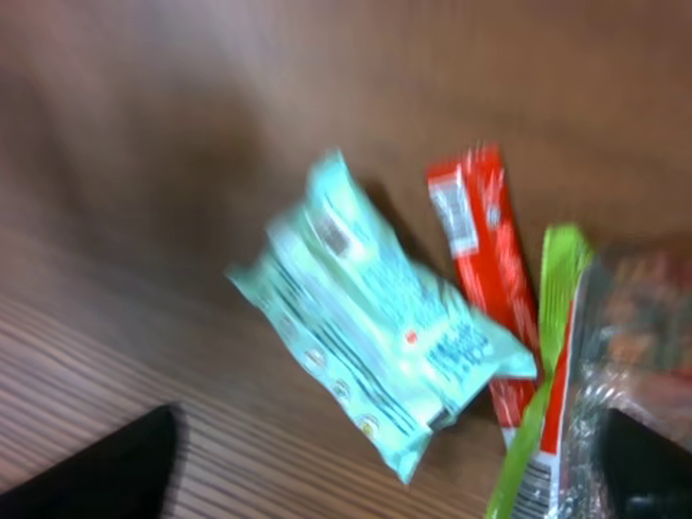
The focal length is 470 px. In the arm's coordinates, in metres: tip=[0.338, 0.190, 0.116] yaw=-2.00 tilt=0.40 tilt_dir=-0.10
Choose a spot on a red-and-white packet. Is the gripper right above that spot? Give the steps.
Red-and-white packet: at (469, 193)
Where the gripper would land: (424, 327)
Offset right in the image ≈ 0.019 m
Offset up in the image ≈ 0.058 m
Image right, in the arm's axes = (cos(yaw), sin(yaw)) = (cos(-2.00), sin(-2.00)) = (-0.416, -0.909)
Image up, in the arm's axes = (-sin(yaw), cos(yaw)) = (0.909, -0.416)
Move = offset right × image right + offset up × image up = 0.019 × (-0.416, -0.909) + 0.058 × (0.909, -0.416) = (0.045, -0.041) m
New position = tip + move = (0.338, 0.190) + (0.045, -0.041) = (0.383, 0.149) m
Distance to move = √(0.045² + (-0.041)²) = 0.061 m
Lined up (within 0.02 m)? 0.061 ≥ 0.02, so no
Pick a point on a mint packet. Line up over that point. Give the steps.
Mint packet: at (379, 326)
Where the gripper would land: (424, 327)
Offset right in the image ≈ -0.019 m
Offset up in the image ≈ 0.000 m
Image right, in the arm's axes = (cos(yaw), sin(yaw)) = (cos(-2.00), sin(-2.00)) = (-0.416, -0.909)
Image up, in the arm's axes = (-sin(yaw), cos(yaw)) = (0.909, -0.416)
Move = offset right × image right + offset up × image up = -0.019 × (-0.416, -0.909) + 0.000 × (0.909, -0.416) = (0.008, 0.017) m
New position = tip + move = (0.338, 0.190) + (0.008, 0.017) = (0.346, 0.207) m
Distance to move = √(0.008² + 0.017²) = 0.019 m
Already lined up (within 0.02 m)? 0.019 < 0.02, so yes
